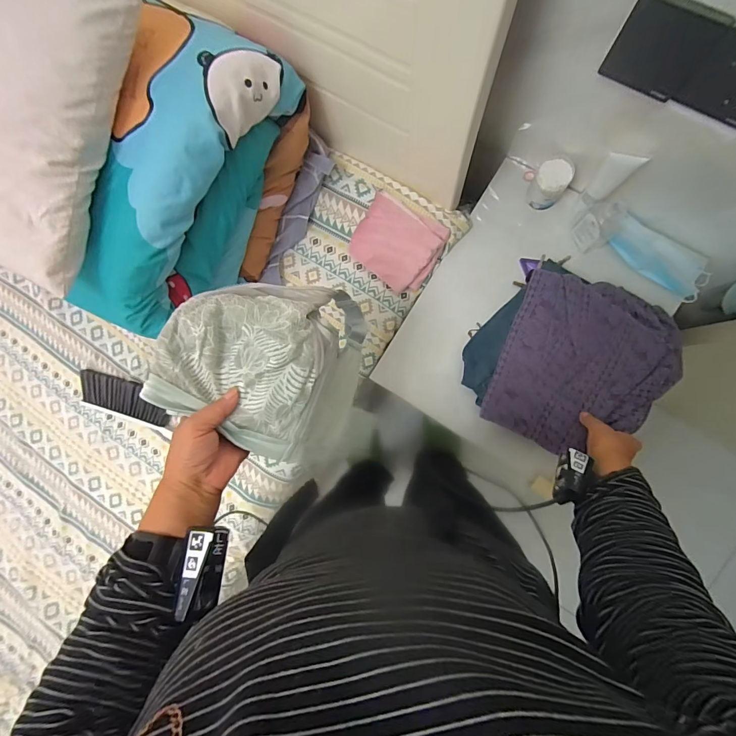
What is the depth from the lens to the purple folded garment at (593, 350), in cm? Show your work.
Edge pixels: (620, 288), (556, 455)
Actual size across the view ≈ 28.2 cm
Size in pixels = √((620 − 556)² + (455 − 288)²) = 179 px
Focal length ≈ 380 px
Distance from the camera = focal length × actual size ÷ size in pixels = 380 × 28.2 ÷ 179 = 59.9 cm
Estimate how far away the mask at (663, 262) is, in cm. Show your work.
Edge pixels: (611, 225), (705, 283)
Actual size across the view ≈ 18.5 cm
Size in pixels = √((705 − 611)² + (283 − 225)²) = 110 px
Distance from the camera = focal length × actual size ÷ size in pixels = 380 × 18.5 ÷ 110 = 63.9 cm
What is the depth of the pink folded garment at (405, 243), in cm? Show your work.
Edge pixels: (358, 224), (432, 269)
Actual size across the view ≈ 15.7 cm
Size in pixels = √((432 − 358)² + (269 − 224)²) = 87 px
Distance from the camera = focal length × actual size ÷ size in pixels = 380 × 15.7 ÷ 87 = 68.6 cm
